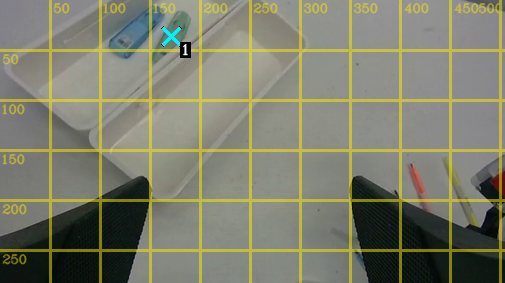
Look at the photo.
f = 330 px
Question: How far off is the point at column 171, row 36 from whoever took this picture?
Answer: About 404 mm

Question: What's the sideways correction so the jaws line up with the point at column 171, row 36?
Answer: 103 mm left

